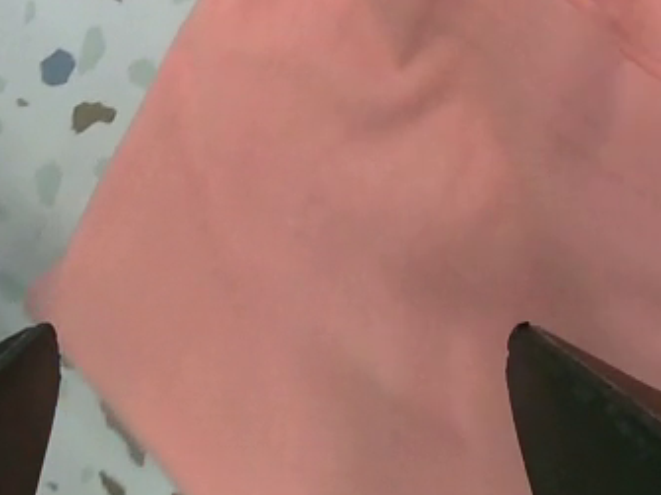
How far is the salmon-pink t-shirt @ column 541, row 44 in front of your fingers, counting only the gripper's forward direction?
Approximately 8 centimetres.
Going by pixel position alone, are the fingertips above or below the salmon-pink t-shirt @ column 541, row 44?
Below.
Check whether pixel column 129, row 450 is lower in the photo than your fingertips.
Yes.
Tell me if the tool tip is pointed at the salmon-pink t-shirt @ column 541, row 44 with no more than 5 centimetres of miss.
no
